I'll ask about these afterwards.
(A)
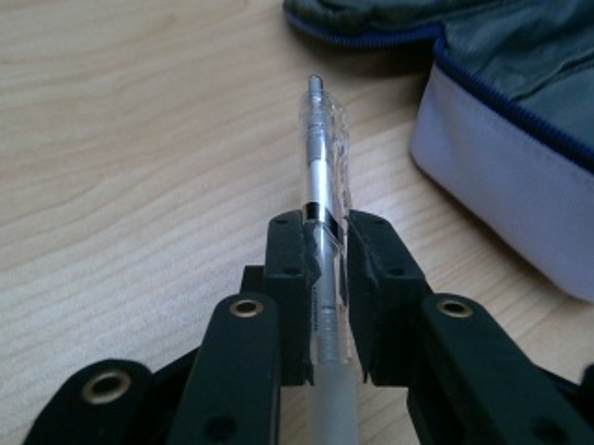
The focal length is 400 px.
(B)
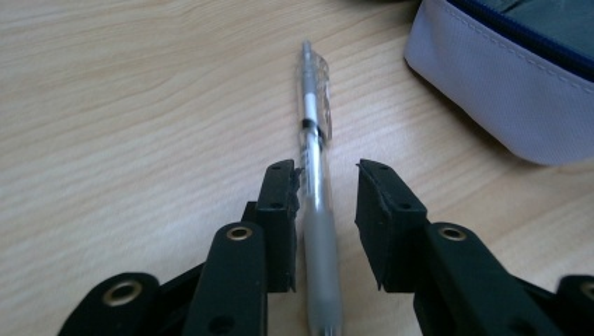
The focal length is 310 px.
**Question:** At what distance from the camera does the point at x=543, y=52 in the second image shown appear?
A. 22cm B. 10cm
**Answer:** B. 10cm

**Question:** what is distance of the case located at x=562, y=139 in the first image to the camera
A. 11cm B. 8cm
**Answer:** A. 11cm

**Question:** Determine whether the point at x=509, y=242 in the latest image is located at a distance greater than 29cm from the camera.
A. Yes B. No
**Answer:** B. No

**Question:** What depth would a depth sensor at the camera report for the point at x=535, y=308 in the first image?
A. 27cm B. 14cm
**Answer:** B. 14cm

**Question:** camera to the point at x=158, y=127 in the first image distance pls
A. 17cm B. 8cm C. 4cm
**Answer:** A. 17cm

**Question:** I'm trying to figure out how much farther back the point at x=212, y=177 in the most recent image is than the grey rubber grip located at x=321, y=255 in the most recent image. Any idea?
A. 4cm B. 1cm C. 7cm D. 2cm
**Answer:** D. 2cm

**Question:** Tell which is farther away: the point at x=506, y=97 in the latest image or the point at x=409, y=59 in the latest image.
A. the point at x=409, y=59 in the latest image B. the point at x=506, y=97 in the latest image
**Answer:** A. the point at x=409, y=59 in the latest image

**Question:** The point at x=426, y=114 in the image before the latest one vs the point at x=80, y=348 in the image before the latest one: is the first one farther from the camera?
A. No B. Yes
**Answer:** B. Yes

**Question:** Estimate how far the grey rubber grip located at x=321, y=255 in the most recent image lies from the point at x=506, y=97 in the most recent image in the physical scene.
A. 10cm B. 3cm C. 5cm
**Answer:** A. 10cm

